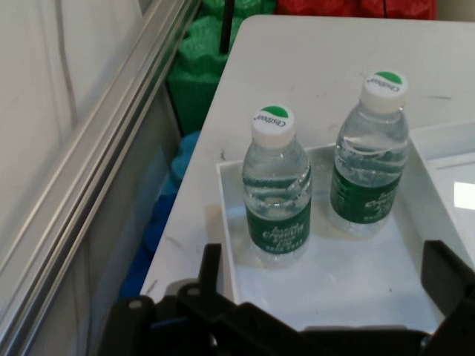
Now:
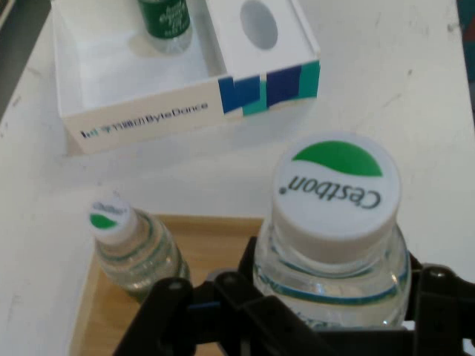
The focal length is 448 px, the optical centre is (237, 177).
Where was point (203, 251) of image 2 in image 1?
out of view
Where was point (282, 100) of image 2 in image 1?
out of view
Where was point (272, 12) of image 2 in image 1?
out of view
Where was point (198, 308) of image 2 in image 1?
moved
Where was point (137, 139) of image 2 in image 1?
out of view
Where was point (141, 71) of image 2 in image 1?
[318, 259]
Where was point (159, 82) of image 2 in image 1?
[347, 281]
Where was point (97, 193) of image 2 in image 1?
out of view
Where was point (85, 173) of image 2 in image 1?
out of view
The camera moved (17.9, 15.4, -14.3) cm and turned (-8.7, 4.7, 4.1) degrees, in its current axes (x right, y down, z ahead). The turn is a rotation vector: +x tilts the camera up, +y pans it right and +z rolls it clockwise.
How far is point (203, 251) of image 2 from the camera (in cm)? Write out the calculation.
Same point in image 1: out of view, so can't triangulate
Estimated depth: about 47.9 cm
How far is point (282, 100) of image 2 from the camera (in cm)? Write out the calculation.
Same point in image 1: out of view, so can't triangulate
Estimated depth: about 55.4 cm
